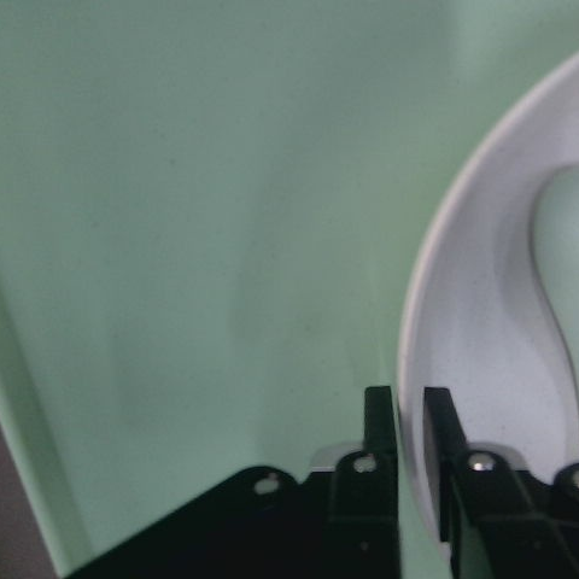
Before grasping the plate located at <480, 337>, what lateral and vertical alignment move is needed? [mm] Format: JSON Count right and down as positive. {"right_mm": 24, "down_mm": -17}
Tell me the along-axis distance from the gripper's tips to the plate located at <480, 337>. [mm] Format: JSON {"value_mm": 28}
